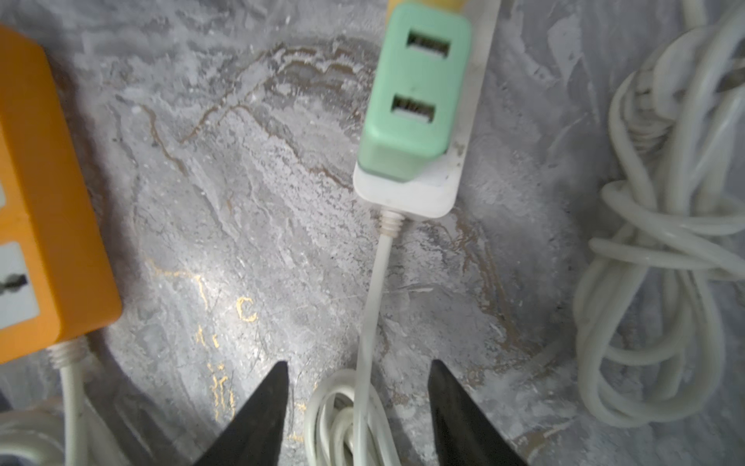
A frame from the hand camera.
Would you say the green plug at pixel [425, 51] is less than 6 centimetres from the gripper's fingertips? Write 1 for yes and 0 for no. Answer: 0
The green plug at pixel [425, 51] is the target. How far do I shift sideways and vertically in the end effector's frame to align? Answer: right: 1.7 centimetres, up: 9.7 centimetres
